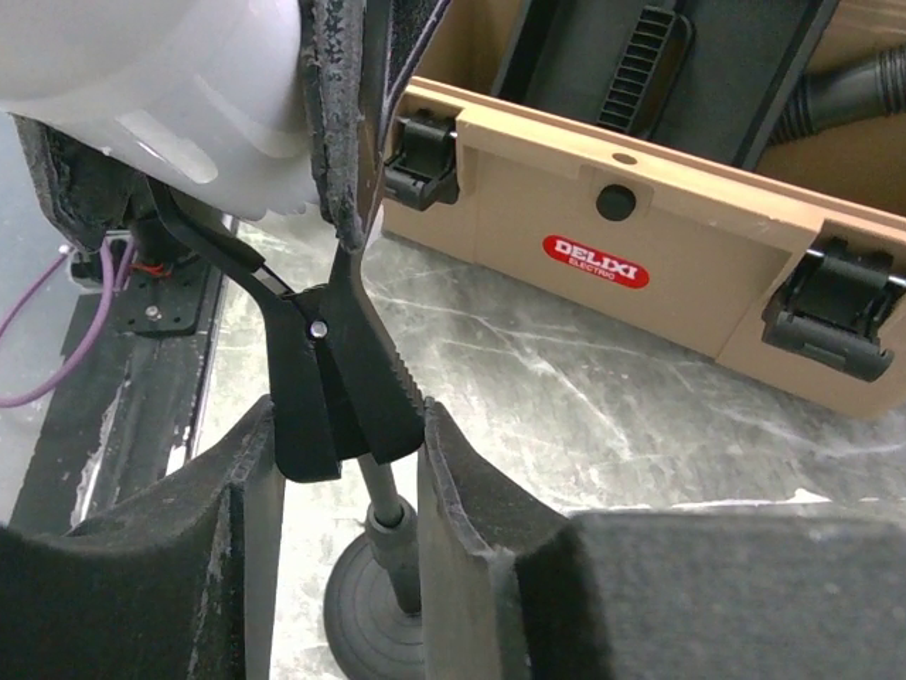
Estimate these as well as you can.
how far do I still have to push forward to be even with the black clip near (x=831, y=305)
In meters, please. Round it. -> 0.14 meters.
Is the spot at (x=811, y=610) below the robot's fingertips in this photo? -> Yes.
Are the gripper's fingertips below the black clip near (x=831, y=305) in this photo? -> Yes.
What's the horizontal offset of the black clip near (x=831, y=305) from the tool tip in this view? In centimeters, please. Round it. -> Right by 25 centimeters.
